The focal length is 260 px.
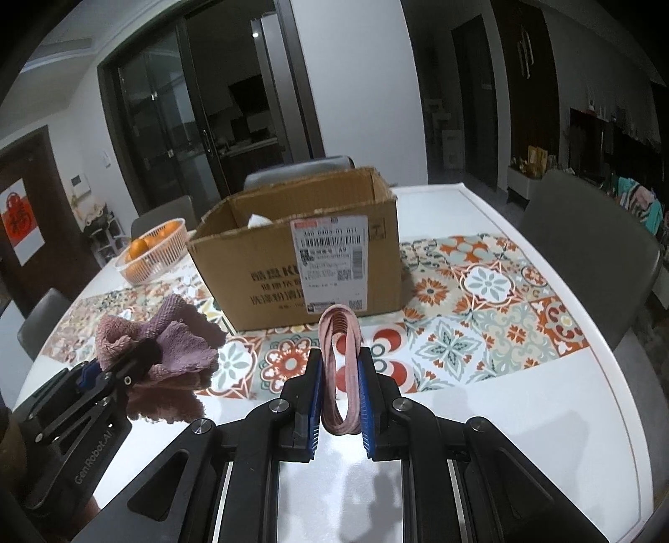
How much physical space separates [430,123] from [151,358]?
3.860 meters

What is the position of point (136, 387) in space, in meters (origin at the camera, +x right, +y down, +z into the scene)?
(-0.133, 0.066, 0.121)

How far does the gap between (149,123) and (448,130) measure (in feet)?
10.921

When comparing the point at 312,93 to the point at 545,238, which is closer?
the point at 545,238

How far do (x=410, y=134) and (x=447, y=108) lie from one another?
7.882 ft

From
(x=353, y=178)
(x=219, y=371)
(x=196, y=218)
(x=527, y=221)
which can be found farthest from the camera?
(x=196, y=218)

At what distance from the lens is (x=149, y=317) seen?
1.380 feet

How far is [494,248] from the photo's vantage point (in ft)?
1.277

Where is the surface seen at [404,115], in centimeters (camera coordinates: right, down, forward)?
(36.6, -95.5, 116.1)

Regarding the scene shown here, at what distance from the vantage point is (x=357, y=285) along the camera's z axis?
29.0 centimetres

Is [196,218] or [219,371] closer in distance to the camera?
[219,371]

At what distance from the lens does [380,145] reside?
1.288 meters

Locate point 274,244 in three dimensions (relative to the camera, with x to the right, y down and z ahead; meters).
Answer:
(-0.065, -0.044, 0.253)

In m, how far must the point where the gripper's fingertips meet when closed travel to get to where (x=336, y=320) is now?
0.020

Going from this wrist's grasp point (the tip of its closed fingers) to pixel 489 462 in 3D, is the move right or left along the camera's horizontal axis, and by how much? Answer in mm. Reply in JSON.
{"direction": "right", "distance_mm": 40}

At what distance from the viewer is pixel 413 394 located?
0.232 m

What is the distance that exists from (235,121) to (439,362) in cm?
403.0

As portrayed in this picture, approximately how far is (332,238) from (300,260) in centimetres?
4.3

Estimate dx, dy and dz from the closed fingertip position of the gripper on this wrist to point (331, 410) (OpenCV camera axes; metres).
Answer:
(-0.004, 0.017, -0.025)

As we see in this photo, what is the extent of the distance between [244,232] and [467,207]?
0.502 m

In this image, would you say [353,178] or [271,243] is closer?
[271,243]

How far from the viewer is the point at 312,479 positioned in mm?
183

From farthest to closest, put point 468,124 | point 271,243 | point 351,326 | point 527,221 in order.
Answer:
1. point 468,124
2. point 527,221
3. point 271,243
4. point 351,326

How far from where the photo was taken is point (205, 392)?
27.2 cm

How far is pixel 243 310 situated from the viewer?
0.313m

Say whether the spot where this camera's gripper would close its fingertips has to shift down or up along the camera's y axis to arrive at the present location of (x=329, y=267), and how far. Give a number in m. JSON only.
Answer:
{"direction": "up", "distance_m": 0.058}

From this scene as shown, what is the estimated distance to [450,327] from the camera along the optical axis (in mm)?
287
